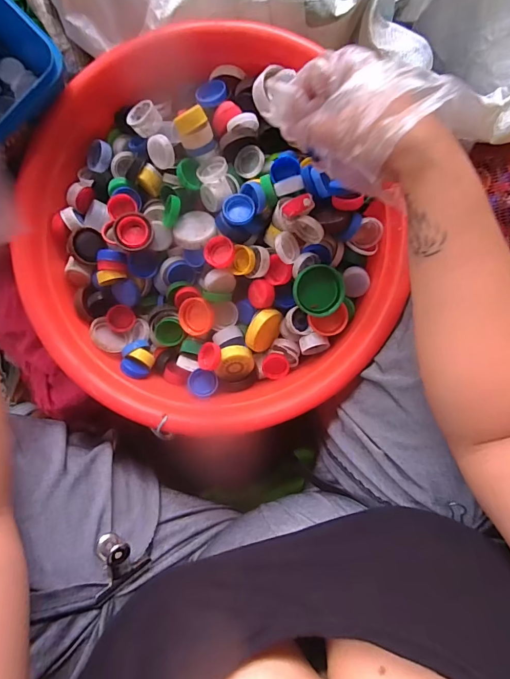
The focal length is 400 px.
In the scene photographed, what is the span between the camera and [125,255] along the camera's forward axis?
0.418 metres

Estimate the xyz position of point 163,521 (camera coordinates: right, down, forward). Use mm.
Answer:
(-87, 174, 386)

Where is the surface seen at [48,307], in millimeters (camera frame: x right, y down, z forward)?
(-208, -33, 405)

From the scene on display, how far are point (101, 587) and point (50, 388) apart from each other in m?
0.268

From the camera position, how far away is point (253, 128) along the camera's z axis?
1.268 feet

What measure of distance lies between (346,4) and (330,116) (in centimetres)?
20.2

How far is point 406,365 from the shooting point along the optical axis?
33.7 cm

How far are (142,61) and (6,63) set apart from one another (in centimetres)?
17.5

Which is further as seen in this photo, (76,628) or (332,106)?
(76,628)

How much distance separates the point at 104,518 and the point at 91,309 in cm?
21.4

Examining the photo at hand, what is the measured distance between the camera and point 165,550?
14.39 inches

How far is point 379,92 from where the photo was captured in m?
0.241

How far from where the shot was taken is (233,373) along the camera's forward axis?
429 mm

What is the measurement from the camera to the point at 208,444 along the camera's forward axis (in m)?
0.753

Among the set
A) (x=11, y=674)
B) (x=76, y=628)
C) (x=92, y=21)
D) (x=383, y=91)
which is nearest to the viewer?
(x=11, y=674)

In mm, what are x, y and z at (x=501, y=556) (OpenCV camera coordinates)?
(148, 130, 237)

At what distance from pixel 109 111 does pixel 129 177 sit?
0.235 feet

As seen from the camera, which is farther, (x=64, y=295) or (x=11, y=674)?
(x=64, y=295)

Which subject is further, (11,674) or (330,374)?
(330,374)

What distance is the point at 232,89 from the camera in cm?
39.5

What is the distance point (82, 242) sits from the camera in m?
0.419

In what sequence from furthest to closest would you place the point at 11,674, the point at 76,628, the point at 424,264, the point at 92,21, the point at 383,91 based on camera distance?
1. the point at 92,21
2. the point at 76,628
3. the point at 424,264
4. the point at 383,91
5. the point at 11,674

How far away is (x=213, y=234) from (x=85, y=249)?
0.458ft
